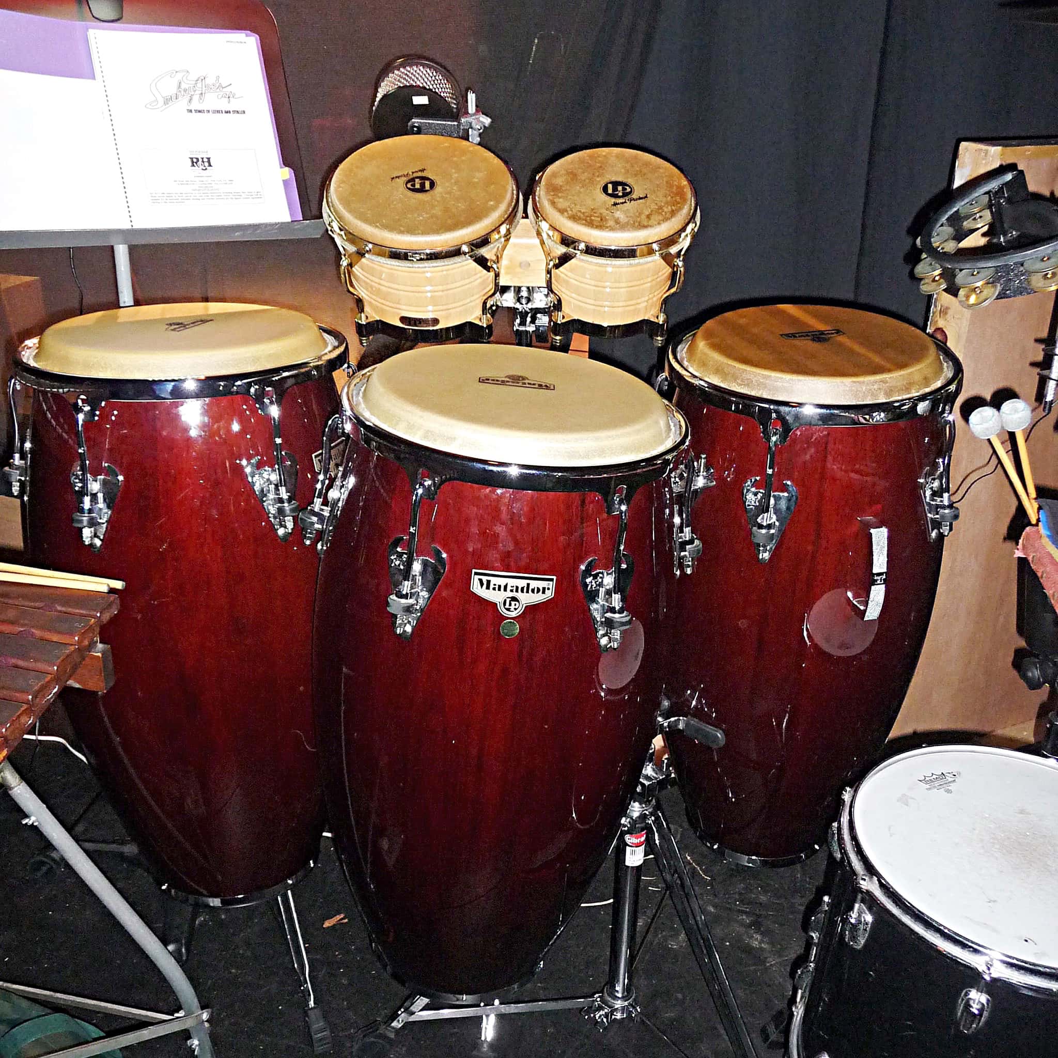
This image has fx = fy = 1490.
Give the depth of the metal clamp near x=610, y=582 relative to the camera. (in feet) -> 5.6 feet
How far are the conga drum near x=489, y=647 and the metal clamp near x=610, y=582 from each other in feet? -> 0.5 feet
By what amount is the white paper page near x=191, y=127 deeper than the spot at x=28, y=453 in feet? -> 1.0 feet
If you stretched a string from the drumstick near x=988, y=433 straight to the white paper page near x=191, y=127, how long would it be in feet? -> 4.1 feet
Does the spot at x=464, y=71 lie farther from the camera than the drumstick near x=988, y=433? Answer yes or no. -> yes
